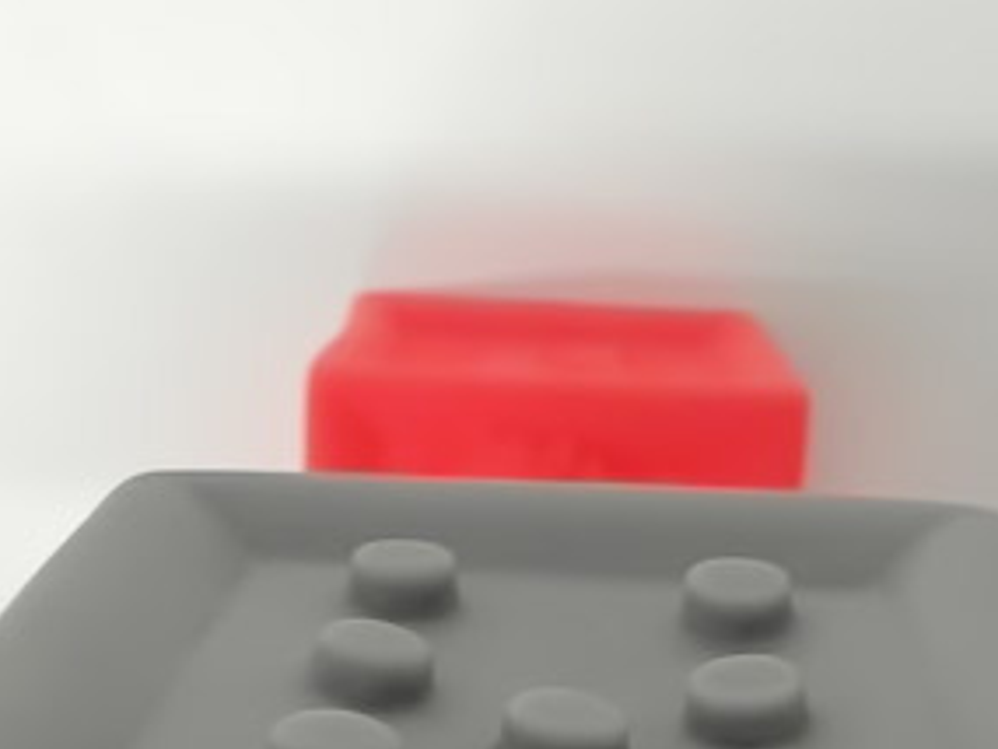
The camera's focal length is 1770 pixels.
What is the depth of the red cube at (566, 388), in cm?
18.9
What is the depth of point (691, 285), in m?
0.237
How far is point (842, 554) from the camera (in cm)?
10.3
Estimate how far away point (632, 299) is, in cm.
23.8
